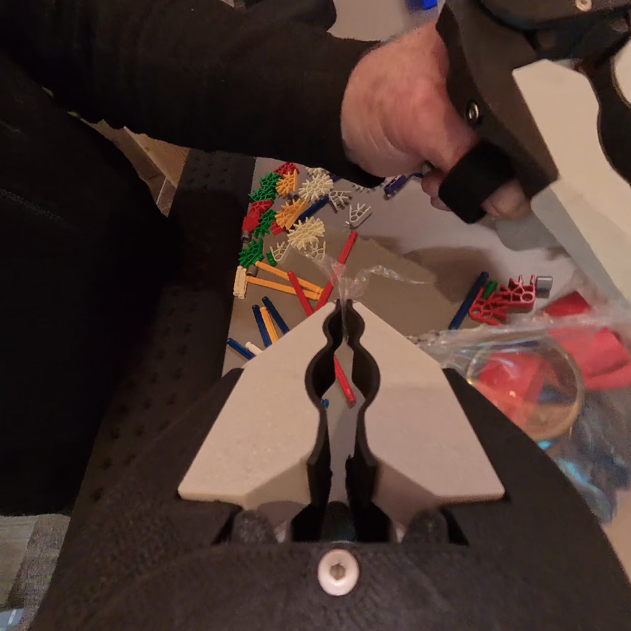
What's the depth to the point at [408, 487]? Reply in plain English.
Relative to the camera, the point at [408, 487] sits at a depth of 63 mm.
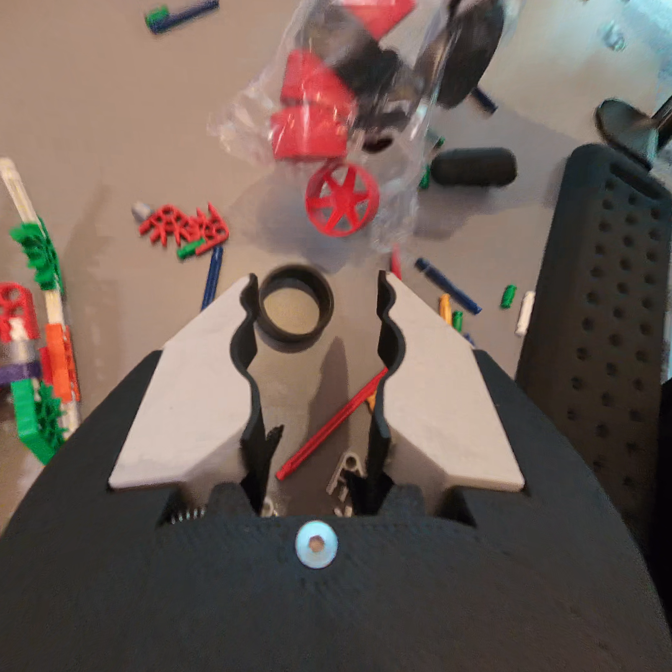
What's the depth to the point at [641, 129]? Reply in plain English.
Relative to the camera, the point at [641, 129] sits at a depth of 327 mm.
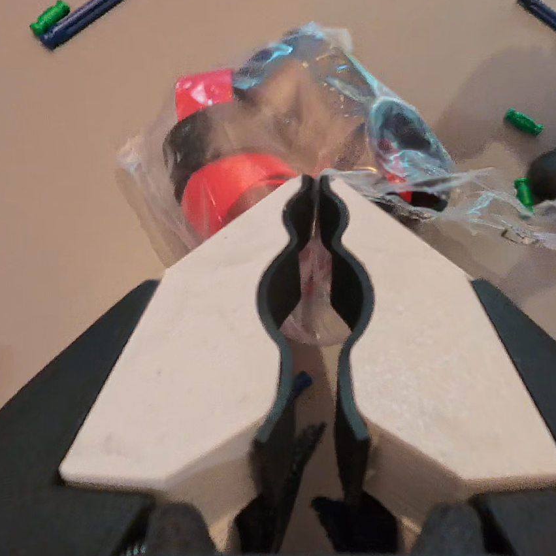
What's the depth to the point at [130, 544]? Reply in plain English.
Relative to the camera, the point at [130, 544] sits at a depth of 63 mm.
